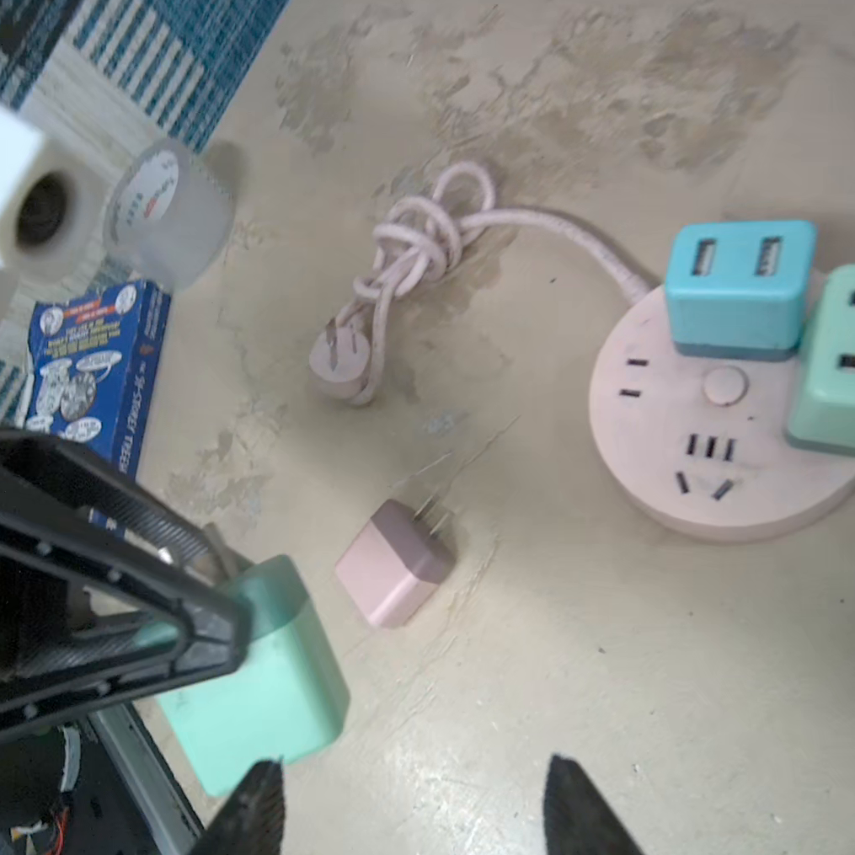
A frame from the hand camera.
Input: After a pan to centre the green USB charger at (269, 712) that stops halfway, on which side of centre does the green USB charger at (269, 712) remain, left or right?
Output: left
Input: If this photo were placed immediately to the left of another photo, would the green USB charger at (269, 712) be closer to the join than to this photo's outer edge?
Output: no
